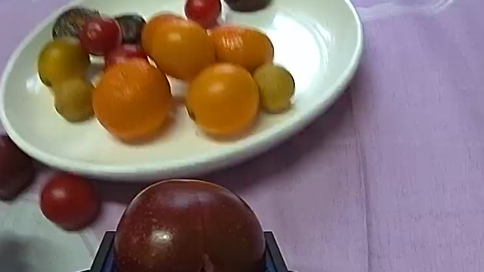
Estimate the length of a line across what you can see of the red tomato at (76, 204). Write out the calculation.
True size ≈ 3.3 cm
Opposite edges: (42, 188), (97, 215)
Apparent size = √((97 − 42)² + (215 − 188)²) = 61 px
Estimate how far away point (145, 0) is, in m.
0.353
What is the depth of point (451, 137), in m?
0.189
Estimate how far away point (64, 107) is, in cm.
25.2
